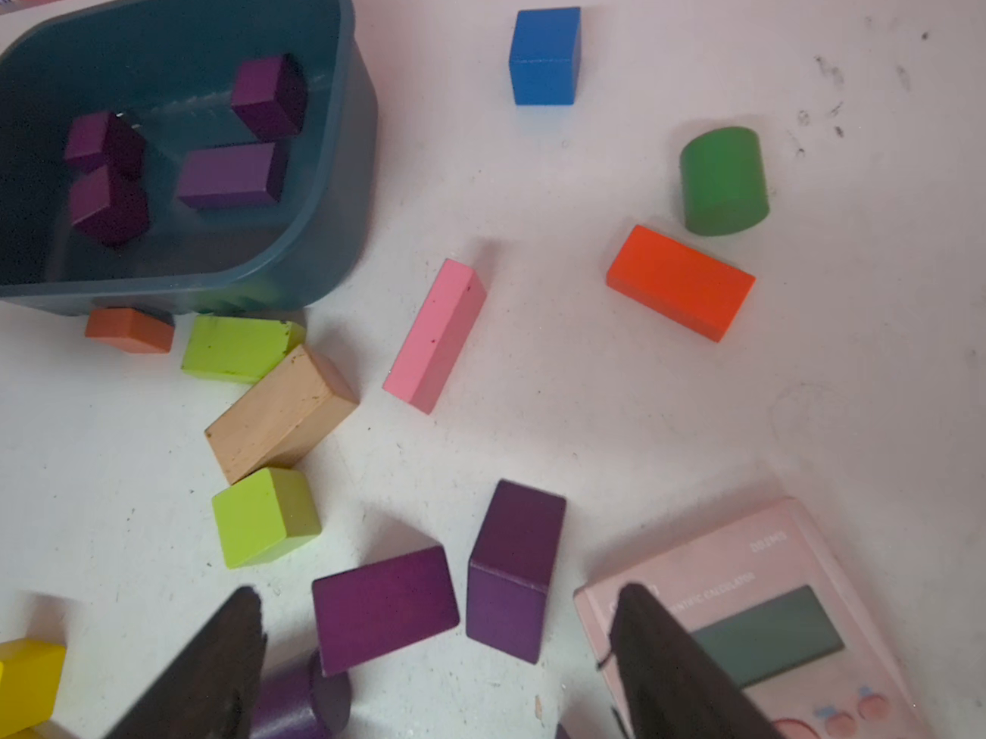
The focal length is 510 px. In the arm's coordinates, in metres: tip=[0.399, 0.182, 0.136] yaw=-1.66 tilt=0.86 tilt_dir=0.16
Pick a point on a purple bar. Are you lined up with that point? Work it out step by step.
Purple bar: at (382, 605)
Spot straight below the gripper: (510, 579)
Error right in the picture ~ -0.050 m
Error up in the picture ~ -0.010 m
Picture right, in the arm's axes = (cos(yaw), sin(yaw)) = (cos(-1.66), sin(-1.66)) = (-0.089, -0.996)
Picture up, in the arm's axes = (-sin(yaw), cos(yaw)) = (0.996, -0.089)
Move = error right * picture right + error up * picture up = -0.050 * (-0.089, -0.996) + (-0.010) * (0.996, -0.089) = (-0.006, 0.051) m
Goal = tip + move = (0.399, 0.182) + (-0.006, 0.051) = (0.393, 0.233) m
Distance to move = sqrt((-0.006)**2 + 0.051**2) = 0.051 m
Lined up (within 0.02 m)? 0.051 >= 0.02, so no
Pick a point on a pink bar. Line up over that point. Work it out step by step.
Pink bar: at (432, 347)
Spot straight below the gripper: (510, 579)
Error right in the picture ~ -0.029 m
Error up in the picture ~ 0.083 m
Picture right, in the arm's axes = (cos(yaw), sin(yaw)) = (cos(-1.66), sin(-1.66)) = (-0.089, -0.996)
Picture up, in the arm's axes = (-sin(yaw), cos(yaw)) = (0.996, -0.089)
Move = error right * picture right + error up * picture up = -0.029 * (-0.089, -0.996) + 0.083 * (0.996, -0.089) = (0.085, 0.021) m
Goal = tip + move = (0.399, 0.182) + (0.085, 0.021) = (0.484, 0.203) m
Distance to move = sqrt(0.085**2 + 0.021**2) = 0.088 m
Lined up before moving (within 0.02 m)? 0.088 >= 0.02, so no
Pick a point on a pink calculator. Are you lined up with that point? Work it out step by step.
Pink calculator: at (756, 589)
Spot straight below the gripper: (510, 579)
Error right in the picture ~ 0.080 m
Error up in the picture ~ -0.001 m
Picture right, in the arm's axes = (cos(yaw), sin(yaw)) = (cos(-1.66), sin(-1.66)) = (-0.089, -0.996)
Picture up, in the arm's axes = (-sin(yaw), cos(yaw)) = (0.996, -0.089)
Move = error right * picture right + error up * picture up = 0.080 * (-0.089, -0.996) + (-0.001) * (0.996, -0.089) = (-0.008, -0.080) m
Goal = tip + move = (0.399, 0.182) + (-0.008, -0.080) = (0.391, 0.102) m
Distance to move = sqrt((-0.008)**2 + (-0.080)**2) = 0.080 m
Lined up (within 0.02 m)? 0.080 >= 0.02, so no
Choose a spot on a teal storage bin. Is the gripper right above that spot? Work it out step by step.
Teal storage bin: at (145, 56)
Spot straight below the gripper: (510, 579)
Error right in the picture ~ -0.211 m
Error up in the picture ~ 0.267 m
Picture right, in the arm's axes = (cos(yaw), sin(yaw)) = (cos(-1.66), sin(-1.66)) = (-0.089, -0.996)
Picture up, in the arm's axes = (-sin(yaw), cos(yaw)) = (0.996, -0.089)
Move = error right * picture right + error up * picture up = -0.211 * (-0.089, -0.996) + 0.267 * (0.996, -0.089) = (0.285, 0.186) m
Goal = tip + move = (0.399, 0.182) + (0.285, 0.186) = (0.684, 0.368) m
Distance to move = sqrt(0.285**2 + 0.186**2) = 0.340 m
Lined up (within 0.02 m)? 0.340 >= 0.02, so no
